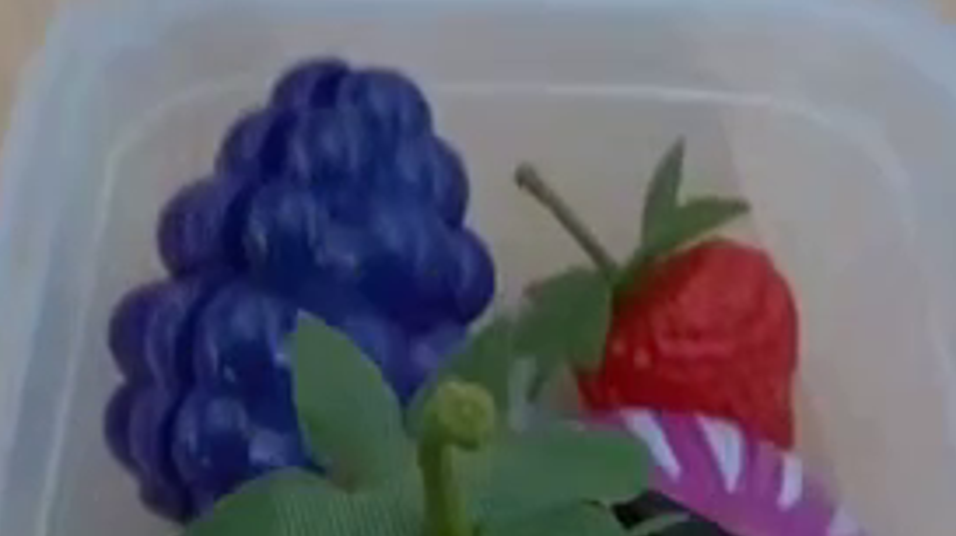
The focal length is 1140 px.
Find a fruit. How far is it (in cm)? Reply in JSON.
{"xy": [313, 229], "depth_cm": 13.1}
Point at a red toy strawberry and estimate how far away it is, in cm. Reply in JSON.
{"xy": [670, 327], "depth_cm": 14.3}
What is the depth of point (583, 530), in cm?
9.0
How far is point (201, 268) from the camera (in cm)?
13.4
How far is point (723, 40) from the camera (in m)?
0.14
